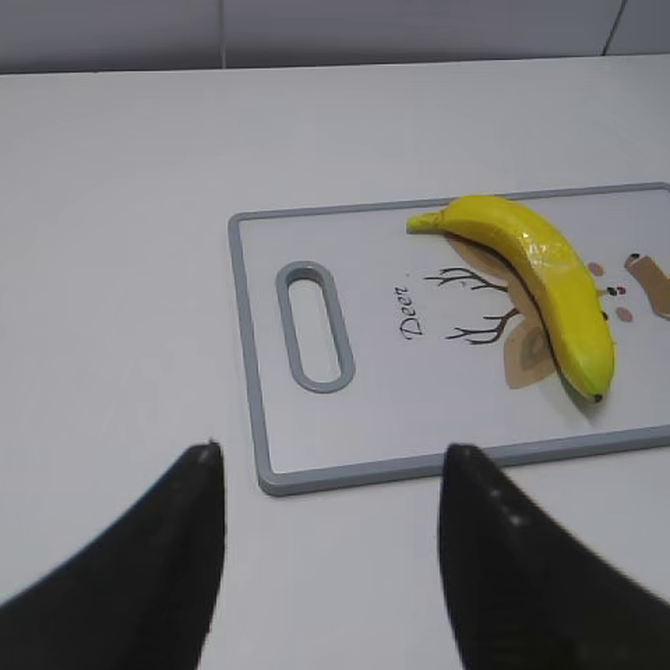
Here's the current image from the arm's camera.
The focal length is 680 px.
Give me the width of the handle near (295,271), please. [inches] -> Roughly 1.5 in.
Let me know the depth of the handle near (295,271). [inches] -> Roughly 18.7 in.
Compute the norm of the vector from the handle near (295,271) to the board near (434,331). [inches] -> Roughly 4.1 in.
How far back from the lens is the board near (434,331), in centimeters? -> Roughly 44.3 cm.
